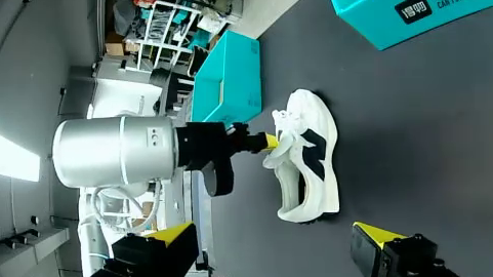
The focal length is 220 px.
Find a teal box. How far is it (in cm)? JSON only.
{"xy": [229, 80], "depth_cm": 63.0}
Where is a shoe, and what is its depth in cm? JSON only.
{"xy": [305, 128], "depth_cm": 43.2}
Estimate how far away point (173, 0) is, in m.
2.457
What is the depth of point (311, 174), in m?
0.393
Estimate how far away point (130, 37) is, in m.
2.882
